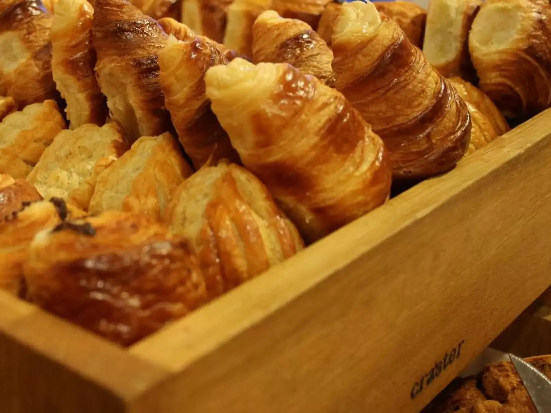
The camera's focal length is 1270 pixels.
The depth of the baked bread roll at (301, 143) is 0.567 meters.
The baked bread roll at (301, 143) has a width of 0.053 meters.
